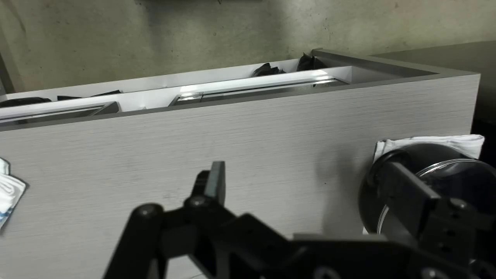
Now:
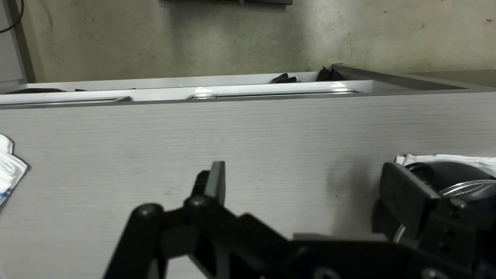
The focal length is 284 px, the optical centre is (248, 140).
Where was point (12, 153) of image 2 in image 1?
[9, 174]
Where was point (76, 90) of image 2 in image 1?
[58, 96]
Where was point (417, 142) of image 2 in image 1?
[395, 128]
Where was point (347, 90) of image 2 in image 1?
[328, 77]
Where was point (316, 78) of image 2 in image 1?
[297, 65]
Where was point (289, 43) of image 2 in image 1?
[268, 32]
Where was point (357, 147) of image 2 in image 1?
[341, 137]
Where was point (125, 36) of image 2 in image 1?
[102, 37]
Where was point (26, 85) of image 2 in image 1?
[5, 96]
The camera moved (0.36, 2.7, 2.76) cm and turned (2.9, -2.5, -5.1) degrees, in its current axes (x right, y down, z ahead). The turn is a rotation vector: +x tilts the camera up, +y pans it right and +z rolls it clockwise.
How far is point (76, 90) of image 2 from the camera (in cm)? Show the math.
Match in image 1: (58, 96)
Lens distortion: small
With the camera's turn undone = (58, 96) rotated by (-2.9, 2.5, 5.1) degrees = (81, 96)
Parallax in y = 96 - 90 = 6 px, too small to triangulate
Estimated depth ≈ 130.0 cm
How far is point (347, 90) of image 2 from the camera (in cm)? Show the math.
Match in image 1: (328, 77)
Lens distortion: small
With the camera's turn undone = (328, 77) rotated by (-2.9, 2.5, 5.1) degrees = (345, 99)
Parallax in y = 99 - 90 = 9 px, too small to triangulate
Estimated depth ≈ 95.8 cm
